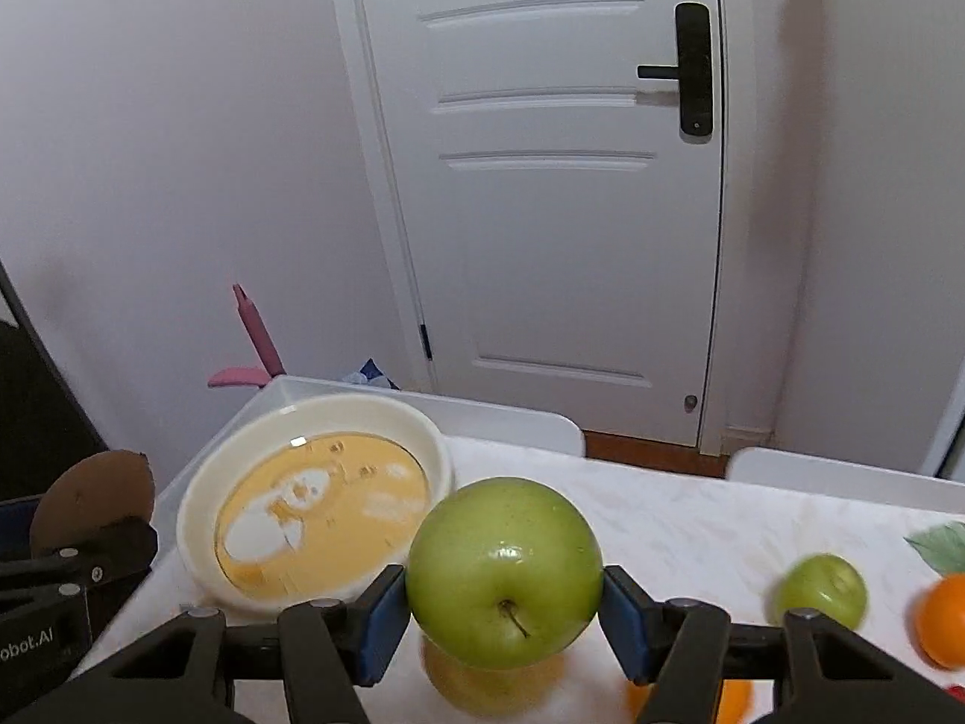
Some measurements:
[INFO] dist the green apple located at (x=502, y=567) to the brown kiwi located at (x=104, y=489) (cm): 14.9
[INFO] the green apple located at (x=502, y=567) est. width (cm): 4.4
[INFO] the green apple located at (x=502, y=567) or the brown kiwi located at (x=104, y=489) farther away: brown kiwi
